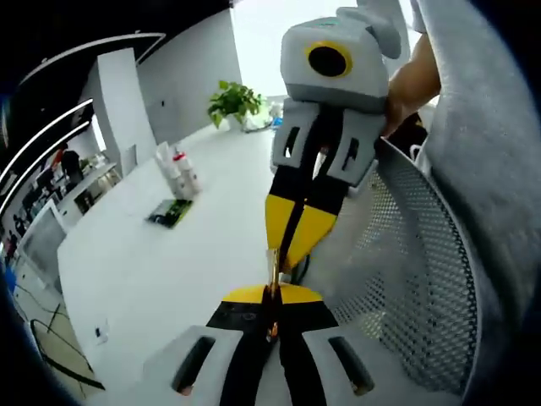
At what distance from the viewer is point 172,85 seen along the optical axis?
2.321 meters

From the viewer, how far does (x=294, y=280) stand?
265mm

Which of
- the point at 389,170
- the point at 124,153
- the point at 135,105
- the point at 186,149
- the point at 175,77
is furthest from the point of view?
the point at 175,77

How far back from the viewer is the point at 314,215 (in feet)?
0.342

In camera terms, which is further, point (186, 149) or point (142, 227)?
point (186, 149)

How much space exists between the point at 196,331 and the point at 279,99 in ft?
8.565

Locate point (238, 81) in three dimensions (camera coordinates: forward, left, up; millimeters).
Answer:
(2167, 512, 1776)

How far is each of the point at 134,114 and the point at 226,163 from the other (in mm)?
2719

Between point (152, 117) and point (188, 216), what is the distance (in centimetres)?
373.9

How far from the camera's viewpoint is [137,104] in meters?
1.953

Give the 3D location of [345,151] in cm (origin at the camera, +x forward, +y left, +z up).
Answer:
(10.6, -4.6, 3.3)

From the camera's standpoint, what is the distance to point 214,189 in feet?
1.721

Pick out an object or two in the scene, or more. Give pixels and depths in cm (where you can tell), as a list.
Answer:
- grey sleeve (489, 127)
- long white table (186, 254): 33.4 cm
- flat dark green-printed packet (172, 211): 45.9 cm

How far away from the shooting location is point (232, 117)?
1.064 metres

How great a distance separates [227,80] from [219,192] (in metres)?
2.512

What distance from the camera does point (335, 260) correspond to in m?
0.267

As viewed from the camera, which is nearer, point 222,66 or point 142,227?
point 142,227

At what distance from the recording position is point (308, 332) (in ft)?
0.174
